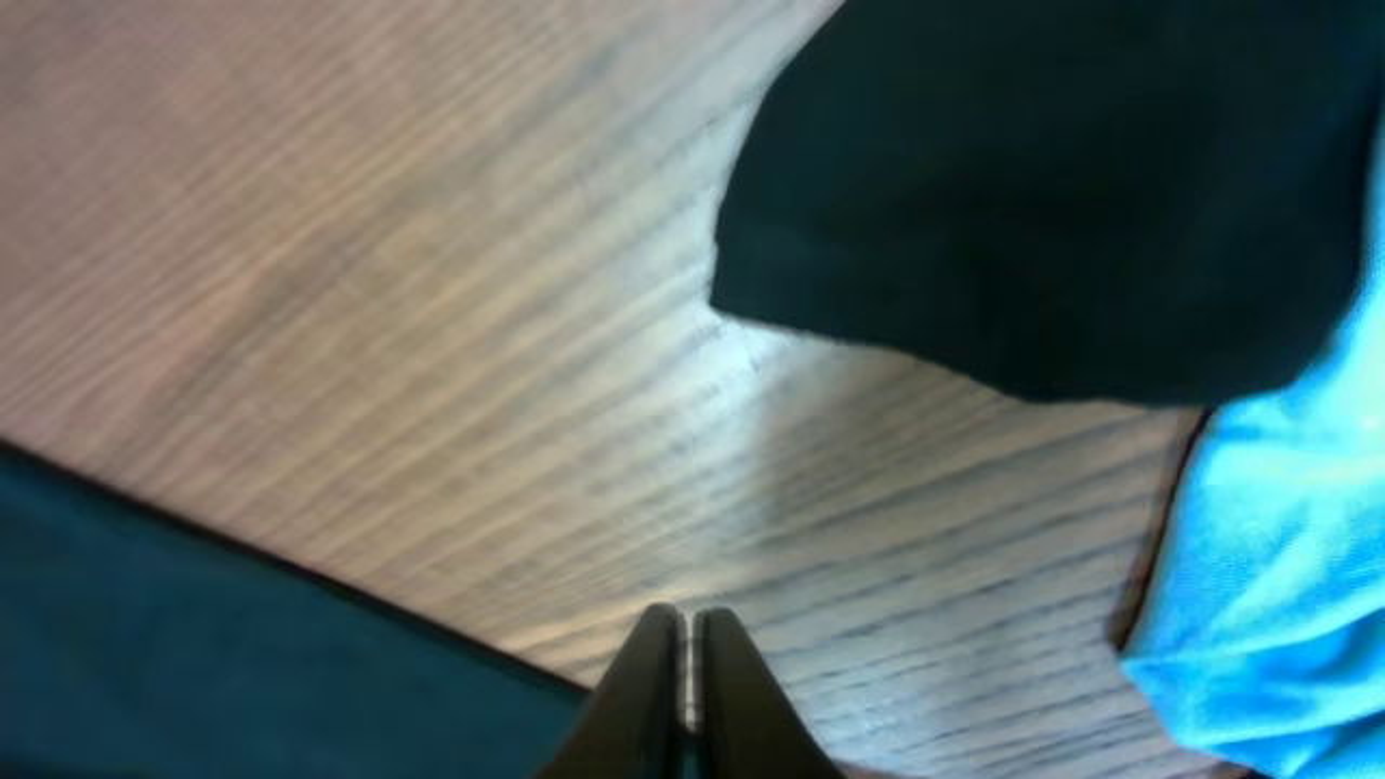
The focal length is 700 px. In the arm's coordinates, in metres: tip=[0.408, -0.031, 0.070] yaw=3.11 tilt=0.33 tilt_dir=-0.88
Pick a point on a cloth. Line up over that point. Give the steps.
Cloth: at (1041, 204)
Spot straight below the gripper: (757, 475)
Error right in the image: about 0.053 m
Error up in the image: about 0.062 m
Image right, in the arm's axes = (cos(yaw), sin(yaw)) = (cos(3.11), sin(3.11)) = (-1.000, 0.032)
Image up, in the arm's axes = (-sin(yaw), cos(yaw)) = (-0.032, -1.000)
Move = error right * image right + error up * image up = 0.053 * (-1.000, 0.032) + 0.062 * (-0.032, -1.000) = (-0.055, -0.060) m
New position = tip + move = (0.408, -0.031) + (-0.055, -0.060) = (0.353, -0.091) m
Distance to move = sqrt((-0.055)^2 + (-0.060)^2) = 0.081 m
Lined up to begin with (within 0.02 m)? 0.081 >= 0.02, so no
